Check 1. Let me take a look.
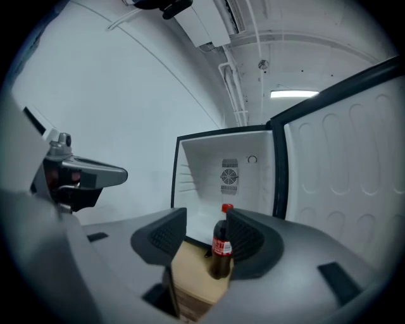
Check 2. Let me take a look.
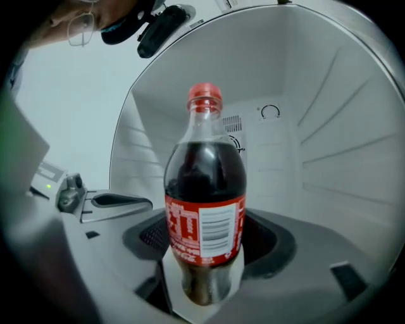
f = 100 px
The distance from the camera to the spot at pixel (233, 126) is 9.1 inches.
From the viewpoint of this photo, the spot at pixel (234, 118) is 9.1 inches away.
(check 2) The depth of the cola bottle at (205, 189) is 2.3 inches.
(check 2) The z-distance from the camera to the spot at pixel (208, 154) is 2.6 inches.
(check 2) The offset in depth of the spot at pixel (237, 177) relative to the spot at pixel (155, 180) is -7.8 inches.
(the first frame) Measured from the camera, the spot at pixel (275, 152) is 9.1 inches away.
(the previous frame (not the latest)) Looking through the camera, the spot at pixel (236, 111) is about 94.1 inches away.
